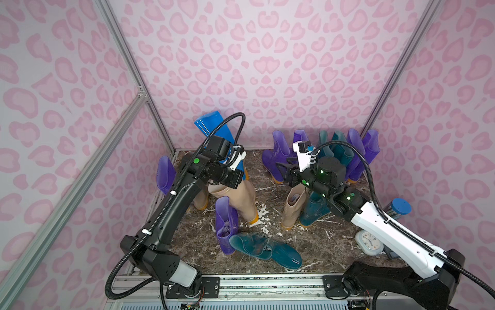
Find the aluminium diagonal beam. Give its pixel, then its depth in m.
(140, 98), 0.907 m
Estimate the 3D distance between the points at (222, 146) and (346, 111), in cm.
82.5
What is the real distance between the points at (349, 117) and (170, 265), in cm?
110.1
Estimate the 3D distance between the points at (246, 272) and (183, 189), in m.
0.526
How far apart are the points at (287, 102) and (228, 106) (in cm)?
31.8
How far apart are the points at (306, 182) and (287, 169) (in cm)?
7.1
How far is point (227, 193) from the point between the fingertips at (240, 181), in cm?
7.4
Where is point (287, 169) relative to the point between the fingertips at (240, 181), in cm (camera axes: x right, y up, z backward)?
15.5, 4.9, 13.1
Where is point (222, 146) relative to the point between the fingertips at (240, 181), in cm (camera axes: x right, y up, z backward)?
-4.2, 11.5, 17.2
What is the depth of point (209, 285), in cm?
75.0
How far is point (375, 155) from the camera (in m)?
0.864
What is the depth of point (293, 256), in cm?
79.8
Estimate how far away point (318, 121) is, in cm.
112.6
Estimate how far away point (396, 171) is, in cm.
94.3
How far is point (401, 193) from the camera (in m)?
0.910
